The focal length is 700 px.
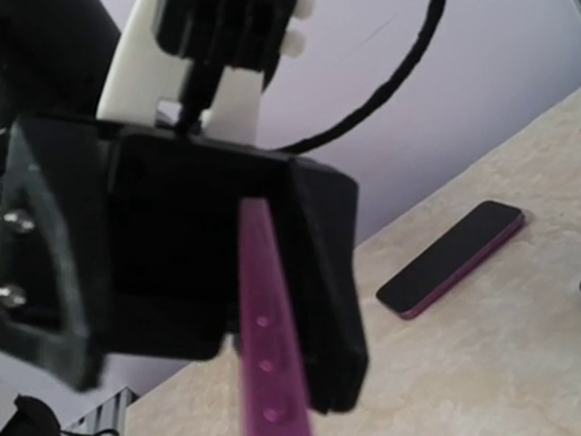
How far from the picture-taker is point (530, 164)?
0.70 metres

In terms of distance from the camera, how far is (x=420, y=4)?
77.7 centimetres

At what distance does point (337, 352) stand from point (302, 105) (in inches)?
25.72

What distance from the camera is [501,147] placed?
775mm

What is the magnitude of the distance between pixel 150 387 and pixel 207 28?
0.73 m

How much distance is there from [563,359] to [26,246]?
0.39 m

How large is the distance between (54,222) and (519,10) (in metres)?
0.77

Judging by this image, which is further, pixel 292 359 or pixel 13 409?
pixel 13 409

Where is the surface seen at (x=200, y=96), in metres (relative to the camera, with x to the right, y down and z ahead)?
(-0.028, -0.037, 0.214)

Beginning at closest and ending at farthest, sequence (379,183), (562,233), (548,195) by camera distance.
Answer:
1. (562,233)
2. (548,195)
3. (379,183)

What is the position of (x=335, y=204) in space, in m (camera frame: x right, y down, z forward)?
(0.012, -0.004, 0.191)

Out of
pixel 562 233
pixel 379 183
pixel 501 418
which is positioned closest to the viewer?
pixel 501 418

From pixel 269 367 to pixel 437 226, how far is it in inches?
25.51

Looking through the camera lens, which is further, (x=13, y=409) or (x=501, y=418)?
(x=13, y=409)

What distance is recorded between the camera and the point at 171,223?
0.20 m

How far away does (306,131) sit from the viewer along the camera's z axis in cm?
79.3

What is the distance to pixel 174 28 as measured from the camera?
0.18 metres

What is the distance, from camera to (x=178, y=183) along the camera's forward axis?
196 mm

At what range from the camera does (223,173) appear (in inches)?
7.82

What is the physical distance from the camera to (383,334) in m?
0.61

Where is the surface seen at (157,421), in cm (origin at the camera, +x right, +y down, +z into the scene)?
(-14.2, 21.8, 72.3)

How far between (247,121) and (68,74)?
0.249 ft

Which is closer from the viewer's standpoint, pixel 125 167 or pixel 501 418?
pixel 125 167
